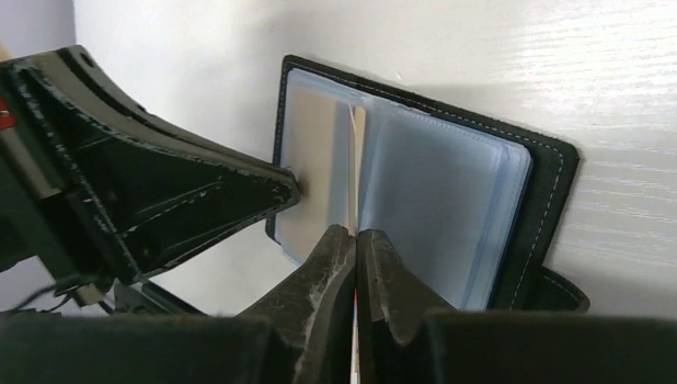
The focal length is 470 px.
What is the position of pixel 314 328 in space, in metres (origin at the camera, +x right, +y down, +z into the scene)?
(-0.004, 0.021, 0.074)

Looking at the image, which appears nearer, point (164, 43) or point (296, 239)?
point (296, 239)

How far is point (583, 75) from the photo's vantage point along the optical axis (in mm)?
137

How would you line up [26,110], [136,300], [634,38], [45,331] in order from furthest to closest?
[136,300]
[26,110]
[634,38]
[45,331]

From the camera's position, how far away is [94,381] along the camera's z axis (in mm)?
32

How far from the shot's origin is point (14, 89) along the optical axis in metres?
0.176

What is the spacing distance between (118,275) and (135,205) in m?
0.031

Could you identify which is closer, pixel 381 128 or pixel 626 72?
pixel 626 72

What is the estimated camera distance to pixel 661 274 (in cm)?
12.6

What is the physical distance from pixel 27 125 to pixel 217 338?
0.181m

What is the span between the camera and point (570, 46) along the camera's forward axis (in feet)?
0.457

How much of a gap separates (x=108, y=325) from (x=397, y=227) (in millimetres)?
162

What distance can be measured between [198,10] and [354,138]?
191mm

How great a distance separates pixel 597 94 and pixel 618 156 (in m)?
0.019

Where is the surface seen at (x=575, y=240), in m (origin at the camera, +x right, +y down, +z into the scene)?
(0.074, 0.015, 0.144)

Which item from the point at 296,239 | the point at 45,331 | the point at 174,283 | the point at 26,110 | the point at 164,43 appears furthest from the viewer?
the point at 174,283

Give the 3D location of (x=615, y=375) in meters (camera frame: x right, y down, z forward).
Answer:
(0.018, 0.012, 0.030)

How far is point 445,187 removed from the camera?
0.558ft

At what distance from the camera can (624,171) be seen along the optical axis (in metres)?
0.131

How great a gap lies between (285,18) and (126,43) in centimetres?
26.4

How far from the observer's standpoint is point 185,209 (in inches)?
8.34

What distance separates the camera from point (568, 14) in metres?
0.139

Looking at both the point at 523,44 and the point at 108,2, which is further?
the point at 108,2
